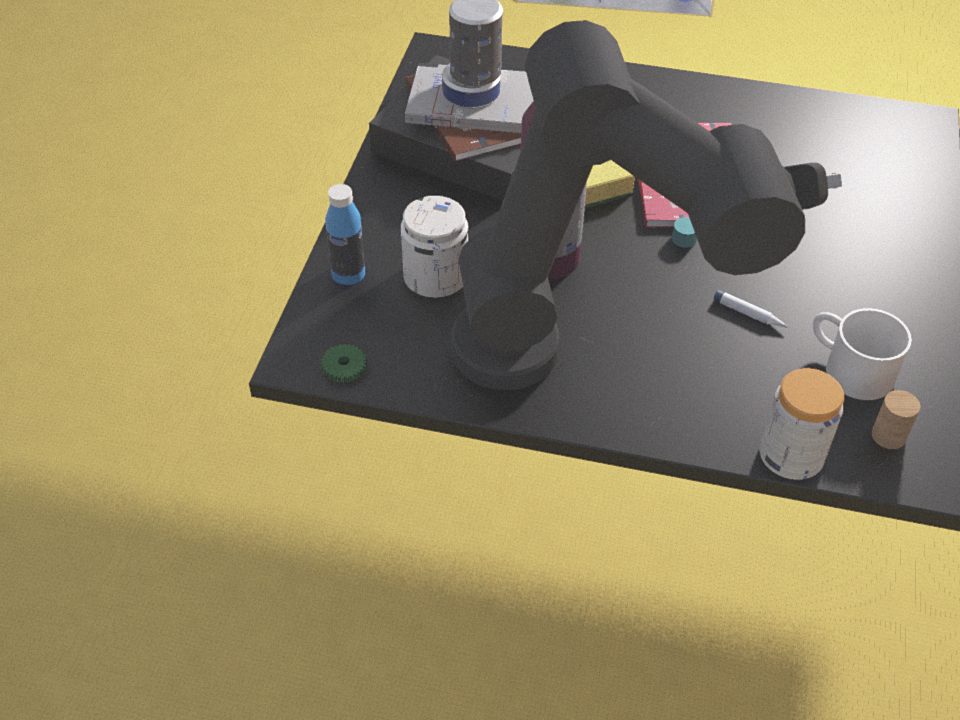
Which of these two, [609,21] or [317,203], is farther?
[609,21]

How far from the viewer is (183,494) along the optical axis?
2282 millimetres

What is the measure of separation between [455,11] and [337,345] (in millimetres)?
494

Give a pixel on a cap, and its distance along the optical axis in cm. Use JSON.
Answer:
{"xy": [684, 233], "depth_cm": 168.4}

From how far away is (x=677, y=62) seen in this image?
3.204 metres

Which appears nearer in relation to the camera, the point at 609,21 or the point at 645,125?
the point at 645,125

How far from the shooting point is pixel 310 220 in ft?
9.145

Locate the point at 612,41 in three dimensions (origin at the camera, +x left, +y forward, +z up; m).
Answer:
(-0.139, 1.282, 0.335)

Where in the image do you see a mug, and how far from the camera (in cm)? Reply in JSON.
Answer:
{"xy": [870, 341], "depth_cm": 155.9}

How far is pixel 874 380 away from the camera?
1493 millimetres

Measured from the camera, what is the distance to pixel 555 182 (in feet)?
4.321

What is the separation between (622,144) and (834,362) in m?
0.466

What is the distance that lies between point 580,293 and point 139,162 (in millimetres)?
1638

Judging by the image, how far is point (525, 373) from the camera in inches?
59.29

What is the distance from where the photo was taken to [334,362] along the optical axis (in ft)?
5.062

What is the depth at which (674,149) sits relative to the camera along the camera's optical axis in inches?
47.90

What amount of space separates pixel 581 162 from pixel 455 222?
12.66 inches

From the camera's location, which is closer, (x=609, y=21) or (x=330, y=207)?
(x=330, y=207)

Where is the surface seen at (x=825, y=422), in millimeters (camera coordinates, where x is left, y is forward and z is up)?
(-386, 1362, -70)
